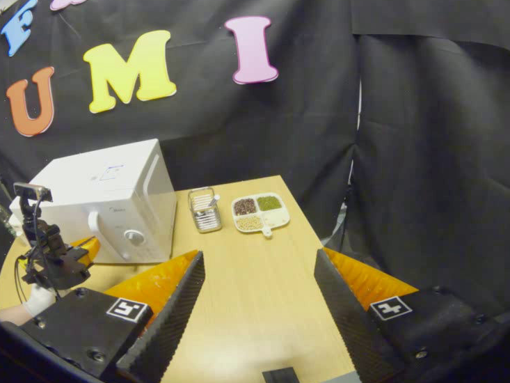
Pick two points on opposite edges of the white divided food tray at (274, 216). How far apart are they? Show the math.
Real size ≈ 16.8 cm
Opposite edges: (233, 220), (287, 212)
Size in pixels = sqrt((287 - 233)^2 + (220 - 212)^2) = 55 px
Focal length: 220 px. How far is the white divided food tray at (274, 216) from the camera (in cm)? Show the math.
Depth = focal length * real size / size in pixels = 220 * 16.8 / 55 = 67.2 cm
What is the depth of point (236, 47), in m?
0.701
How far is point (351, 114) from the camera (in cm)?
89.8
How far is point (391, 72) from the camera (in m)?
0.619
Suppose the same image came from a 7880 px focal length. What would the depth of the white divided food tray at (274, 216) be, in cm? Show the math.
Depth = focal length * real size / size in pixels = 7880 * 16.8 / 55 = 2407.0 cm
